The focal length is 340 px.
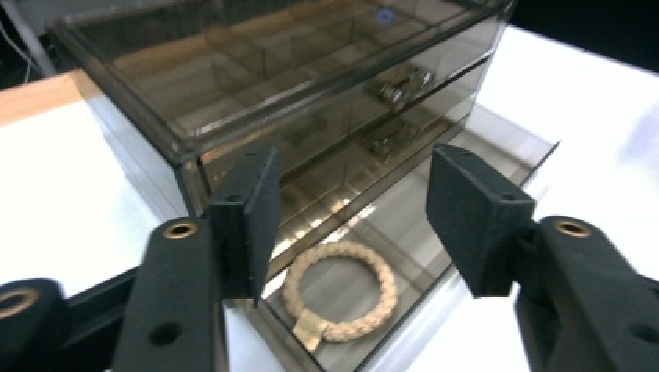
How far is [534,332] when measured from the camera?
0.227ft

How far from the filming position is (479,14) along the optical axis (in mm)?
195

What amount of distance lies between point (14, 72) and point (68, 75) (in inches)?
55.89

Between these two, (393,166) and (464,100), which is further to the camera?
(464,100)

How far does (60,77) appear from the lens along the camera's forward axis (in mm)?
351

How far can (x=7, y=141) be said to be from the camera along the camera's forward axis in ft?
0.835

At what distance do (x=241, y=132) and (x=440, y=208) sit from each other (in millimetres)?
69

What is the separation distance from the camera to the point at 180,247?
6.6 centimetres

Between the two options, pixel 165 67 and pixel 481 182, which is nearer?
pixel 481 182

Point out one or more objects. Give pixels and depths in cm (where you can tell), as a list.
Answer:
- open bottom drawer (403, 228): 21.5 cm
- rope ring (340, 289)

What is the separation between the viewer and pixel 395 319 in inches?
6.89

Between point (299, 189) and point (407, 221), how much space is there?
9.0 centimetres

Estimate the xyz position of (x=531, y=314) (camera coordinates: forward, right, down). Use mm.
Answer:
(71, 43, 27)

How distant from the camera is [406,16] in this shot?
26.1 cm

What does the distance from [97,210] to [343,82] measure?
181mm

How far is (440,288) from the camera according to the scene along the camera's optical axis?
0.191 meters

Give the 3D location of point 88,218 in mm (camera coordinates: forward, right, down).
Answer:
(212, -151, 20)

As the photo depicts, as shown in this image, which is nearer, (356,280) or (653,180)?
(356,280)
